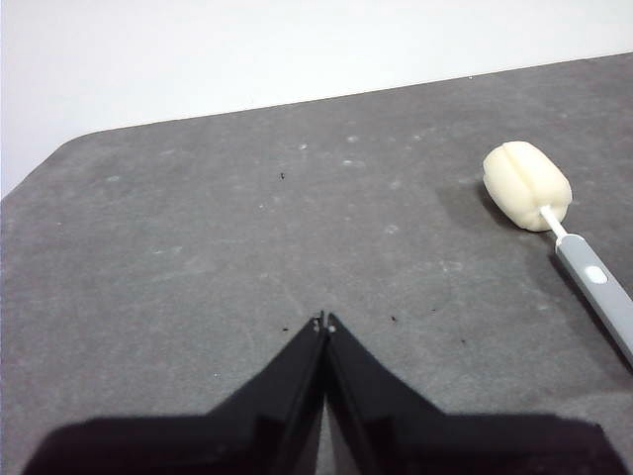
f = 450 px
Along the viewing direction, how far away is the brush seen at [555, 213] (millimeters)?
344
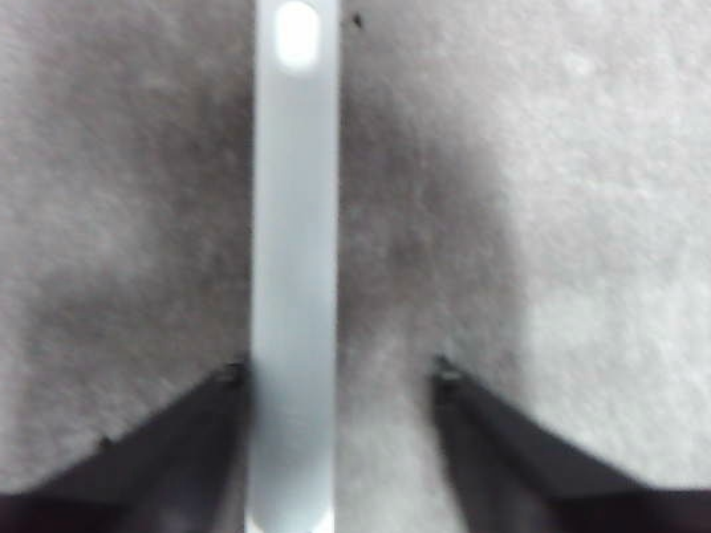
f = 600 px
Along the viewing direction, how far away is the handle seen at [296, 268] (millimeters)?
124
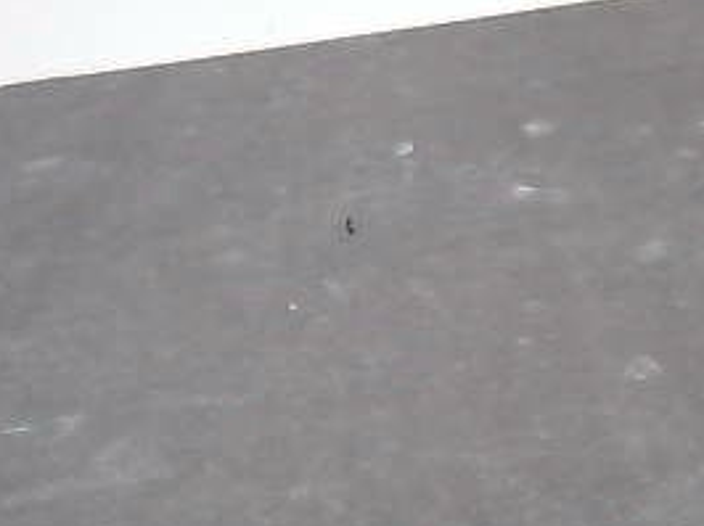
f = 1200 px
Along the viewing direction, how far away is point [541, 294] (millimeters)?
435
